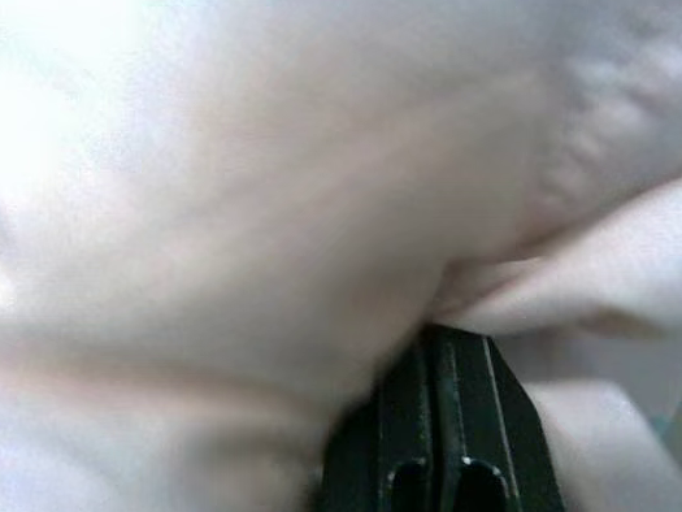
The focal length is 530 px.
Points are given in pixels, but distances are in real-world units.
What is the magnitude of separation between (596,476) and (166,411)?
68 millimetres

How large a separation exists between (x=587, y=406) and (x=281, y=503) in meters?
0.050

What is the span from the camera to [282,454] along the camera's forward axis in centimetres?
6.8

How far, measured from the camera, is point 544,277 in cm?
7.5

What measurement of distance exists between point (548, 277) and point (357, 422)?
3.4cm

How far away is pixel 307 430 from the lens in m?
0.069

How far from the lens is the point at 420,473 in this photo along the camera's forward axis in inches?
2.64

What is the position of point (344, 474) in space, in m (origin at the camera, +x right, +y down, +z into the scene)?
(0.001, 0.027, 0.067)

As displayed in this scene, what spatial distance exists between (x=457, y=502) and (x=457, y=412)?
0.010 meters

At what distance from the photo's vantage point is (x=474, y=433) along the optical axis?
65mm

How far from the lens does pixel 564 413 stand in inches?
3.20

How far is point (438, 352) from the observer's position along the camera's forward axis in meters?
0.072

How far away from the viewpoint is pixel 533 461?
6.3 cm

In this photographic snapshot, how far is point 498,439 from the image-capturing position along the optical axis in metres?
0.064

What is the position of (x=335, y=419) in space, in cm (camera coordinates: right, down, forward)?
(-0.1, 2.1, 7.0)

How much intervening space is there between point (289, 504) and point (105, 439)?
0.94 inches

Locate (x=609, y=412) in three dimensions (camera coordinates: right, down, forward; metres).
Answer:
(0.044, 0.025, 0.085)
